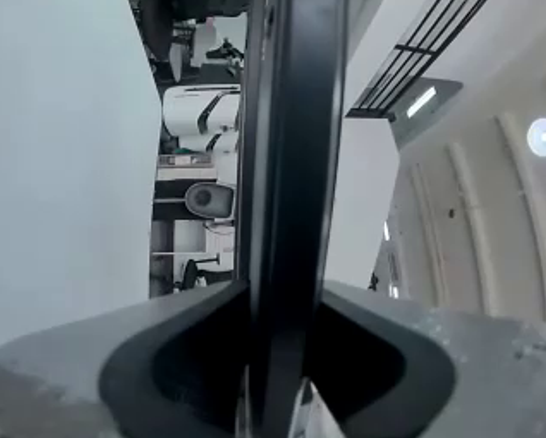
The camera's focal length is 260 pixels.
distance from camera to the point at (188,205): 87.2 in
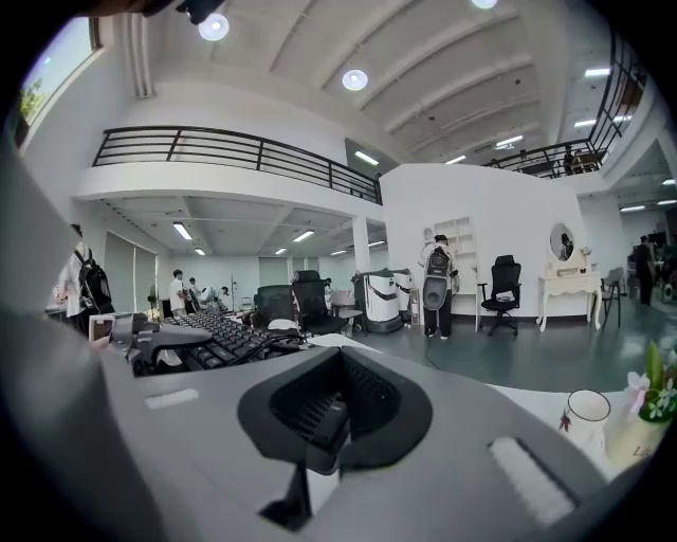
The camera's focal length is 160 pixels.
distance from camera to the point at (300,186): 99.7 in
